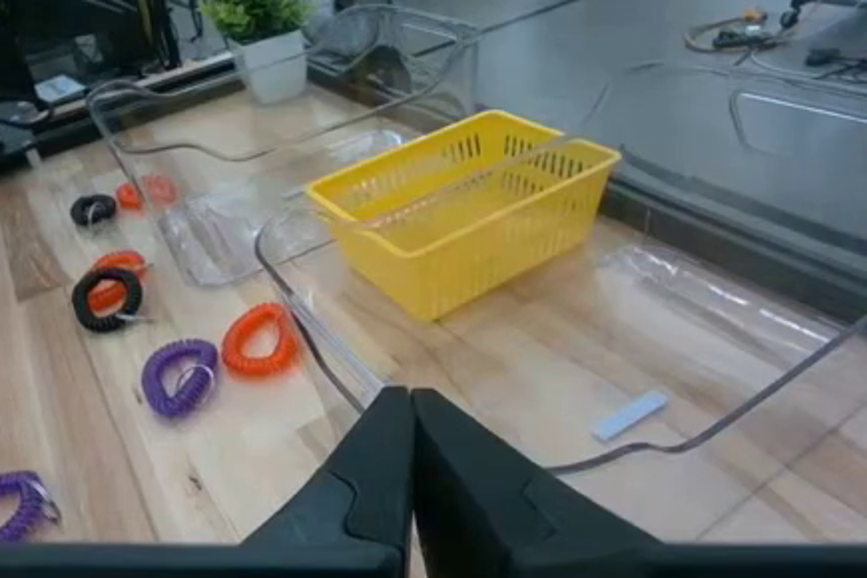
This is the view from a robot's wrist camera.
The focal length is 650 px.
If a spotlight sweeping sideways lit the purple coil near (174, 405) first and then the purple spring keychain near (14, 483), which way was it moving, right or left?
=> left
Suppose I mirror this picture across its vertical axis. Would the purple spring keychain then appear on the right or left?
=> right
